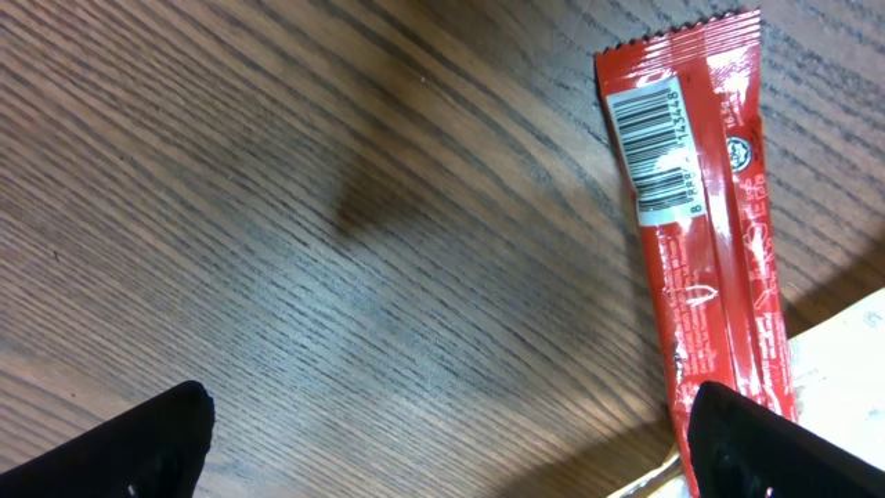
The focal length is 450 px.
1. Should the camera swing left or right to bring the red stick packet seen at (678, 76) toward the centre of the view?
right
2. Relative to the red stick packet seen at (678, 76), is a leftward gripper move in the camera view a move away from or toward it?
away from
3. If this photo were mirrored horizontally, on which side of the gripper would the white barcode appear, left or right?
left
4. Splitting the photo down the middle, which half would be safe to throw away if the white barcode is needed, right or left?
left
